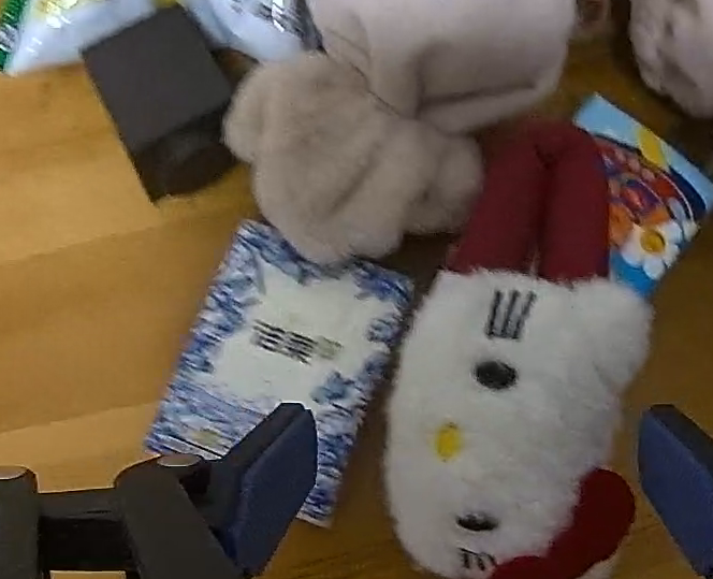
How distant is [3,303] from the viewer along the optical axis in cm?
24.1

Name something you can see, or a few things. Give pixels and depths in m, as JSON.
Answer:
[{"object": "colourful carton", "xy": [642, 193], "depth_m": 0.212}, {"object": "dark box", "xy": [159, 97], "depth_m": 0.215}, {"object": "blue-white packet", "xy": [288, 355], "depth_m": 0.207}, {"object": "white Hello Kitty plush", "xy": [513, 430], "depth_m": 0.154}]

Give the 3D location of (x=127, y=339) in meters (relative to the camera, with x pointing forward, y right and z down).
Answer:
(0.237, -0.070, 0.016)

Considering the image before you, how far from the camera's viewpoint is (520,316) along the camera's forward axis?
0.156 meters

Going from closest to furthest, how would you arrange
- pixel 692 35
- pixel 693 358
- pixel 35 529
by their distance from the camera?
pixel 35 529
pixel 692 35
pixel 693 358

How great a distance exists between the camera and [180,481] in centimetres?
10.4

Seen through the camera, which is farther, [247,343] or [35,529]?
[247,343]

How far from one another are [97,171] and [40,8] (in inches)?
2.35

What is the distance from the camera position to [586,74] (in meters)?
0.249

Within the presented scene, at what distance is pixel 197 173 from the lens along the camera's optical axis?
0.233 m

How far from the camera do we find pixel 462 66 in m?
0.191

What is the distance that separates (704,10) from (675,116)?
5.9cm

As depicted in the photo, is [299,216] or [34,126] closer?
[299,216]

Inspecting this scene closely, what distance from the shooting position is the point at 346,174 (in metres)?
0.200

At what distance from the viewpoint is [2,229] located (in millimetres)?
249

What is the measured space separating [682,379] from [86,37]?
205mm

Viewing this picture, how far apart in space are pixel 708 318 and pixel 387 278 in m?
0.104

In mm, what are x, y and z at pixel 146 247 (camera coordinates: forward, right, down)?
(245, -66, -12)
